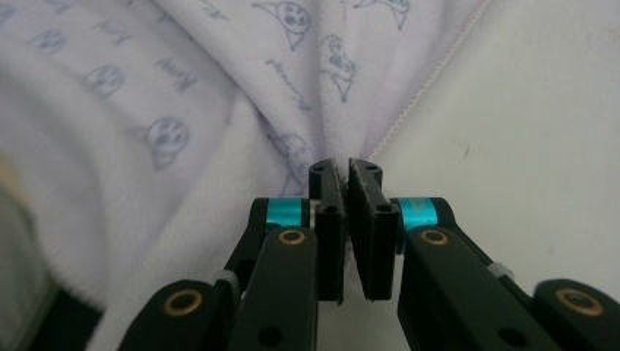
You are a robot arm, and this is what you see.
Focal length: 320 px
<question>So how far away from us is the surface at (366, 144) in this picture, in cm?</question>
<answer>It's roughly 11.6 cm from the lens.</answer>
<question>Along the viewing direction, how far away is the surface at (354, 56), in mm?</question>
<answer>The depth is 140 mm.</answer>
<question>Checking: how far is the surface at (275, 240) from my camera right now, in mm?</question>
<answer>I'd estimate 69 mm.</answer>
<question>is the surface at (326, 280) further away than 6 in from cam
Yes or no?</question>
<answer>no</answer>
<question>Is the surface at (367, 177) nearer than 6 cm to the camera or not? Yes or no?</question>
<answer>no</answer>
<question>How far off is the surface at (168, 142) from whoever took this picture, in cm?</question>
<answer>It's about 12.4 cm away.</answer>
